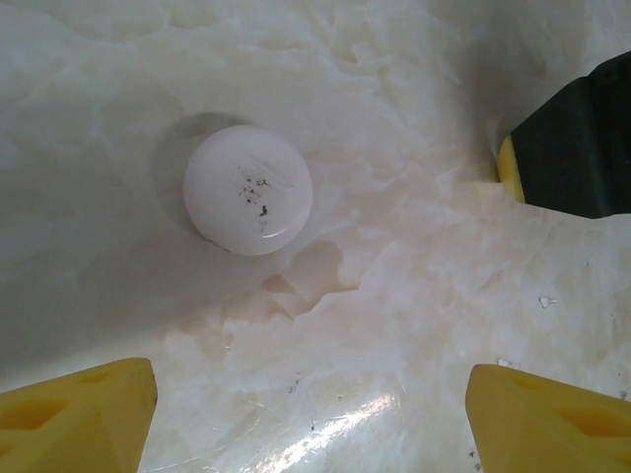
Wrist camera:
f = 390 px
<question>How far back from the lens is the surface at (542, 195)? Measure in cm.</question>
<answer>18.6 cm or so.</answer>
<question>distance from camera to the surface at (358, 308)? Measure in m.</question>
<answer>0.179 m, roughly.</answer>
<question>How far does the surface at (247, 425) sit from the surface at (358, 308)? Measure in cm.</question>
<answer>About 6.8 cm apart.</answer>
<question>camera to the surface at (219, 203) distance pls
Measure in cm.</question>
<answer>Its depth is about 13.6 cm.</answer>
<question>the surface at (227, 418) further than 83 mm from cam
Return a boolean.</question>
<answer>true</answer>
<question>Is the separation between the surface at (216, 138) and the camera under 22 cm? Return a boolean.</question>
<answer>true</answer>
